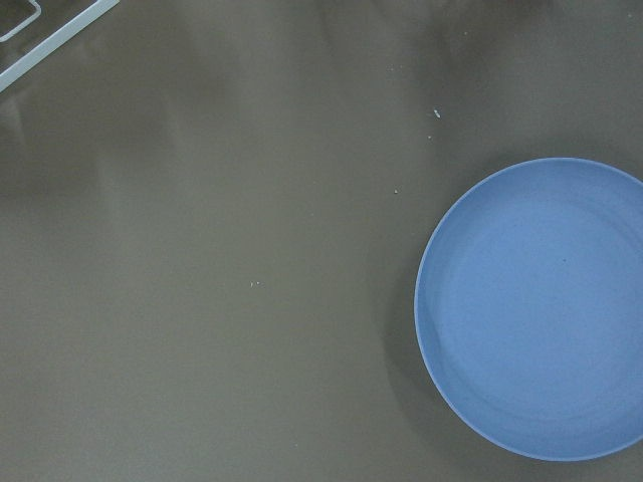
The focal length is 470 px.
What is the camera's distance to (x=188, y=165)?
0.374 m

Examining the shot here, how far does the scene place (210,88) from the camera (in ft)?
1.237

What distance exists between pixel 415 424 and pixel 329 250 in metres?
0.153

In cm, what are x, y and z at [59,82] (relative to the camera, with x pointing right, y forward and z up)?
(-21.1, 37.5, 13.0)

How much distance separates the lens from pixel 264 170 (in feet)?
1.229

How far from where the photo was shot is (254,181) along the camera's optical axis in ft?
1.227

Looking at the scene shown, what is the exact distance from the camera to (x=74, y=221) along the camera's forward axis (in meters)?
0.370

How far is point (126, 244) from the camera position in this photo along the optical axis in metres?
0.370

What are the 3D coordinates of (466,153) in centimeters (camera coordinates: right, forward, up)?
(11.7, 37.9, 7.4)

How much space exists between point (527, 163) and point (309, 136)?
0.555 ft

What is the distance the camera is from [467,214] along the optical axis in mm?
362

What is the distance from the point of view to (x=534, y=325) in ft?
1.212

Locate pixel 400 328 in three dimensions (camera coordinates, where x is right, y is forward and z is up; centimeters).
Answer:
(6.2, 37.1, -6.8)

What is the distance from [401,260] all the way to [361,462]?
0.161m

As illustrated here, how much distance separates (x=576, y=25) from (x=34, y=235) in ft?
1.547

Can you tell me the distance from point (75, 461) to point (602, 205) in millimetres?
459

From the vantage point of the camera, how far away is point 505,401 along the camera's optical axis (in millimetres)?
366

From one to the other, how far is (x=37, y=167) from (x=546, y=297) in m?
0.417
